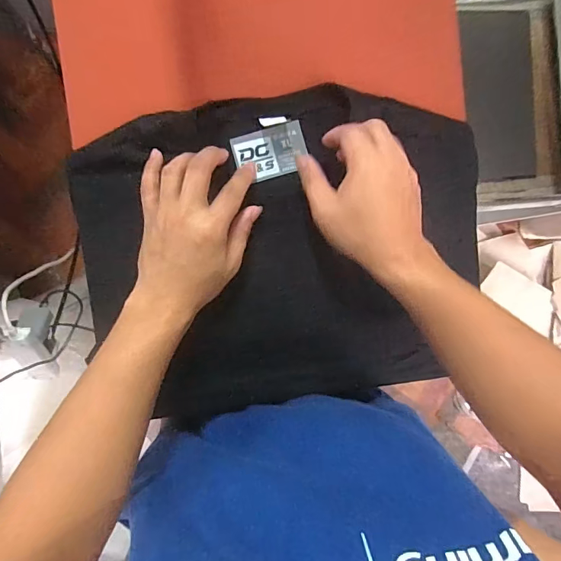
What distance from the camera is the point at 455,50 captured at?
452 millimetres

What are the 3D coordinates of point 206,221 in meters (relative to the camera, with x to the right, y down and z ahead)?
(-0.062, -0.049, 0.357)

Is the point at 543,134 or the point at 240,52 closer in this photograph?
the point at 240,52

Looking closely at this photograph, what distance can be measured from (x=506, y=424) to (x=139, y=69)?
17.56 inches

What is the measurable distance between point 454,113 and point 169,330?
36.5 centimetres

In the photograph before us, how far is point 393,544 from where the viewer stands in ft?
0.725

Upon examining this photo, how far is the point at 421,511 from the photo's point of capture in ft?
0.797

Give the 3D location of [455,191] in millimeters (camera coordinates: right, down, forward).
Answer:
(188, -96, 462)

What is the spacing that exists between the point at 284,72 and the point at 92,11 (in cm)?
19.1

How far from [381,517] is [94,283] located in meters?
0.332

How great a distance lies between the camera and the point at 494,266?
4.482 ft

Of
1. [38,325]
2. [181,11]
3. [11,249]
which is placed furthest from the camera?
[11,249]

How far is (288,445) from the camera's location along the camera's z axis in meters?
0.353

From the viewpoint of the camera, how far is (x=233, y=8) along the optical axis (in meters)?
0.435

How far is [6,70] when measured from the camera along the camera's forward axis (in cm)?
116.8

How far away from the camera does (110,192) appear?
0.413m

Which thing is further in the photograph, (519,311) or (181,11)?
(519,311)

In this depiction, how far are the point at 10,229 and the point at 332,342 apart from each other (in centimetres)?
126.3

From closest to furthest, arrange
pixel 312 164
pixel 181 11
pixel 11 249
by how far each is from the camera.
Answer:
pixel 312 164 → pixel 181 11 → pixel 11 249

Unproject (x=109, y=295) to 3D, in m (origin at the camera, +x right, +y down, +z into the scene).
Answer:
(-0.171, 0.015, 0.428)

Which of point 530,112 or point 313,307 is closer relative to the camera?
point 313,307

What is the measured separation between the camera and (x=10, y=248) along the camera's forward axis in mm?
1319

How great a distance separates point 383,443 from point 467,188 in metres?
0.297
